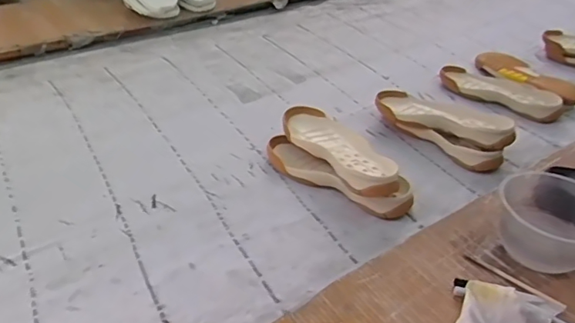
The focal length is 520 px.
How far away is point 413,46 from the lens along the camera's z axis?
49.77 inches

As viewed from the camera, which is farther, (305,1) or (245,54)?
(305,1)

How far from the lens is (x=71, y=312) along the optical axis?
0.606m

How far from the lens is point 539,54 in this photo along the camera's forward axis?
129.9 cm

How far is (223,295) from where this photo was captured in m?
0.638

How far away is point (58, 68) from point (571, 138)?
3.351ft

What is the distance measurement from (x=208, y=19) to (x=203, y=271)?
81.2 cm

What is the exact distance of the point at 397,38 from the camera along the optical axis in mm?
1315

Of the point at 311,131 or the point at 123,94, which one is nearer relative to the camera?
the point at 311,131

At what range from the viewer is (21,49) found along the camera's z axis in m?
1.093

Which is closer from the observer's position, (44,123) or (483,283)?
(483,283)

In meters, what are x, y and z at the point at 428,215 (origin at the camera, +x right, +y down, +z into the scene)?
(0.213, 0.082, 0.783)

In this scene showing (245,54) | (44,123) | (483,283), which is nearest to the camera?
(483,283)

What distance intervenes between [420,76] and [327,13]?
15.37 inches

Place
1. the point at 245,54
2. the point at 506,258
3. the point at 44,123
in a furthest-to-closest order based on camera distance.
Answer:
1. the point at 245,54
2. the point at 44,123
3. the point at 506,258

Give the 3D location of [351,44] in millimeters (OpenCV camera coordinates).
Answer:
(156, -283, 1260)

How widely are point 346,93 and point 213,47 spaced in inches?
13.75

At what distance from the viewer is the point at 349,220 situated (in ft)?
2.504

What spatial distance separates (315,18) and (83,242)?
2.929 ft

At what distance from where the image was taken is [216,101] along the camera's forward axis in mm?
1013

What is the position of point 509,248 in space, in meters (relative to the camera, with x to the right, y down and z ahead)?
(0.285, 0.112, 0.668)

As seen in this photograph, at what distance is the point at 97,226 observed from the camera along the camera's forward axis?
72.5cm

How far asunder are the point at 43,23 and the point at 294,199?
77.5cm
